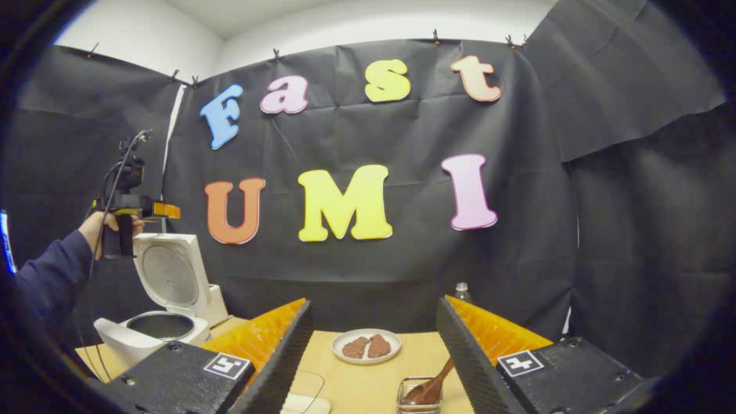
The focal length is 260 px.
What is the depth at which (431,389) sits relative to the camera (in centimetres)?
30.5

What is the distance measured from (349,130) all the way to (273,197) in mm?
437

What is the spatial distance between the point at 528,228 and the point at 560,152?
40.5cm

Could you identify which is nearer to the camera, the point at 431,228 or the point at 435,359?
the point at 435,359

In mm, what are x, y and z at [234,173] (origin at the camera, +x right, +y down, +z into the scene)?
(-568, -160, 958)

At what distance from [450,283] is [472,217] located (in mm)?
280

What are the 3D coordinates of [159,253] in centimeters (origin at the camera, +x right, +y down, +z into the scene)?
(-56.4, 14.7, 49.5)

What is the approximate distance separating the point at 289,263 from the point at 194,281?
1.460 feet

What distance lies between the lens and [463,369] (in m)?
0.093

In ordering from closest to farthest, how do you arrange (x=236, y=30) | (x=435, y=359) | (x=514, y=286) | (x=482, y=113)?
(x=435, y=359) < (x=514, y=286) < (x=482, y=113) < (x=236, y=30)

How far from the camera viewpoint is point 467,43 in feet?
3.216

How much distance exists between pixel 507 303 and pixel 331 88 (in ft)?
4.174

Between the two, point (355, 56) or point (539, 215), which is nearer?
point (539, 215)

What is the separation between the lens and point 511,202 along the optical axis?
0.834 m

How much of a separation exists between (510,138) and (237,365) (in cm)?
107.3

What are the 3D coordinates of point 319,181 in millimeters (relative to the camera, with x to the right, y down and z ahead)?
(-189, -115, 975)

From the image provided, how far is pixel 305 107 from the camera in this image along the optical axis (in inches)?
40.12

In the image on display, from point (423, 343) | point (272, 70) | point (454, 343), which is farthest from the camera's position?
point (272, 70)

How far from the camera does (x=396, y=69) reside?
3.322 feet

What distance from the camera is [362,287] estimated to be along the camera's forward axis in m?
0.884

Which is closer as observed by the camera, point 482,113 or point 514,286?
point 514,286

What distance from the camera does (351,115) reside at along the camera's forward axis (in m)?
0.999

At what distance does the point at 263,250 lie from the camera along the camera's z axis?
3.011ft
